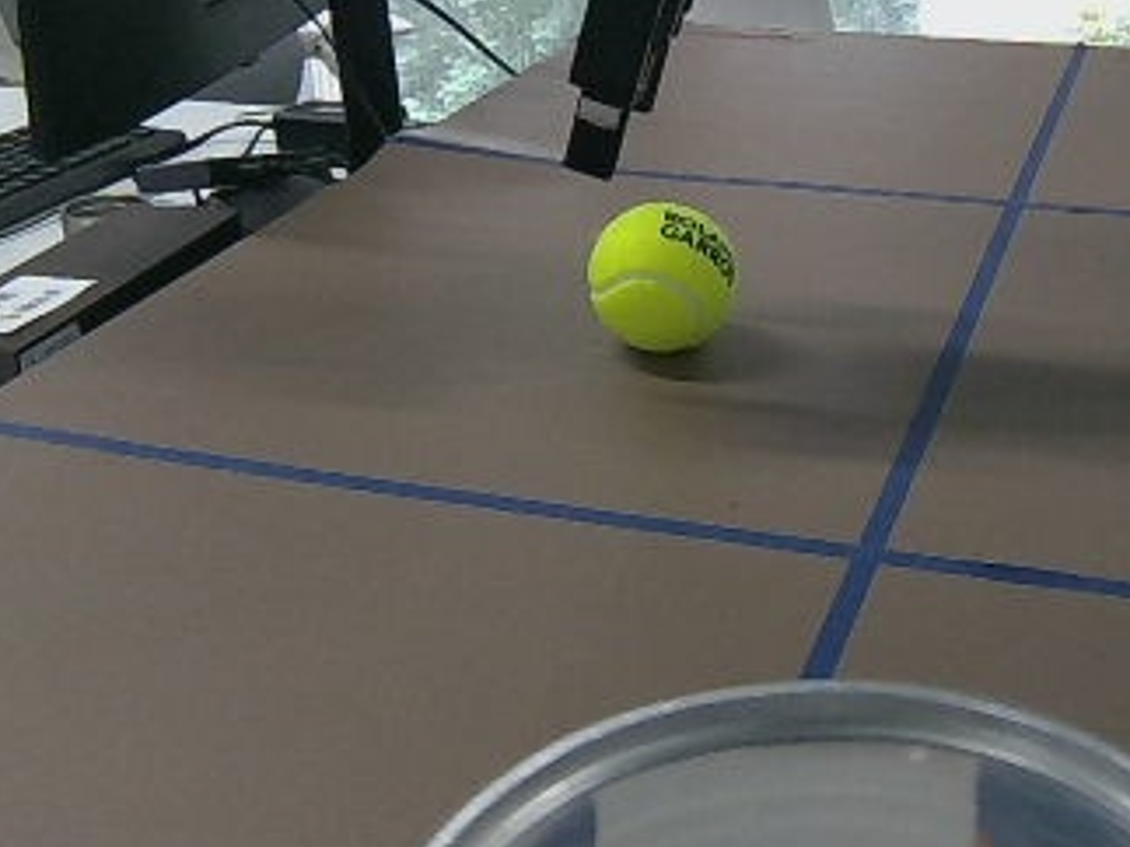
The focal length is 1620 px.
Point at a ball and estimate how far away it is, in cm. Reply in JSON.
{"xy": [666, 267], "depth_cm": 71.8}
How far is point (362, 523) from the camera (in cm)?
61.1
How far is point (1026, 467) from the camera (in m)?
0.648
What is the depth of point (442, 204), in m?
0.938
